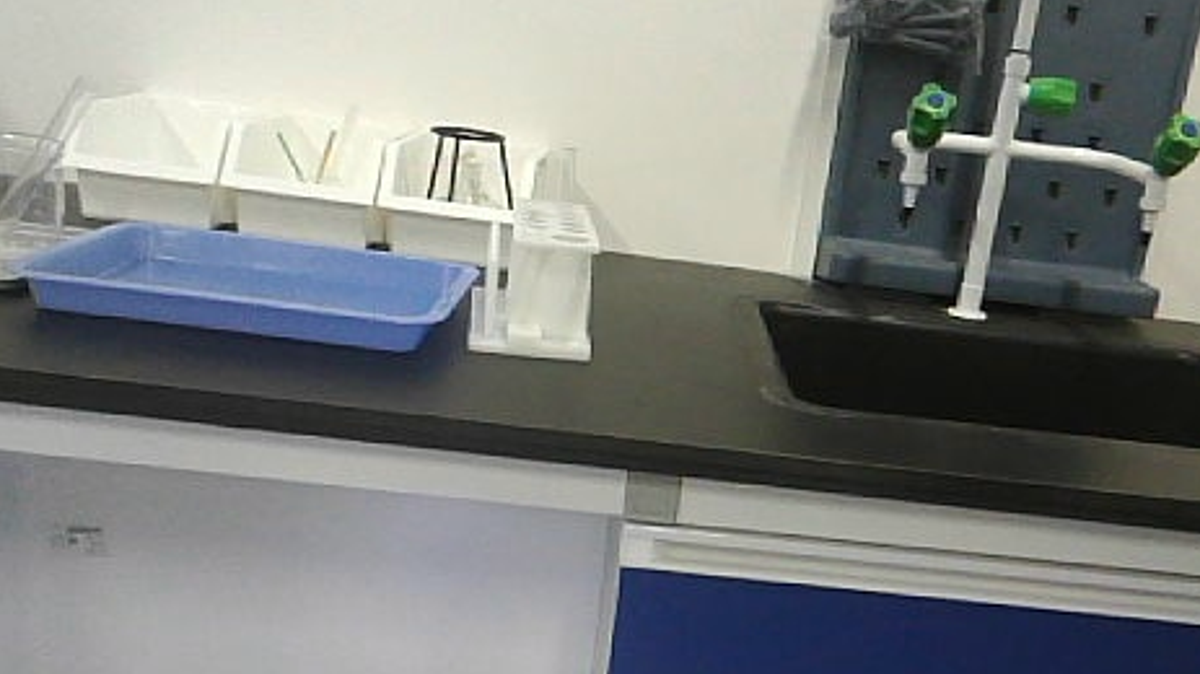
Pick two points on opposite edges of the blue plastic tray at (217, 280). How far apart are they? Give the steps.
Real size ≈ 32.7 cm
Opposite edges: (33, 258), (453, 310)
Apparent size = √((453 − 33)² + (310 − 258)²) = 423 px
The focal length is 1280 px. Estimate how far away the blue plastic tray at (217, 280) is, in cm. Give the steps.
Depth = focal length × real size ÷ apparent size = 1280 × 32.7 ÷ 423 = 99.0 cm
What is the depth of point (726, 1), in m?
1.49
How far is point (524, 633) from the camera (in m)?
1.35
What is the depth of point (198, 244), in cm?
118.9
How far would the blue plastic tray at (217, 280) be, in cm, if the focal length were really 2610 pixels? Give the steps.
Depth = focal length × real size ÷ apparent size = 2610 × 32.7 ÷ 423 = 201.8 cm
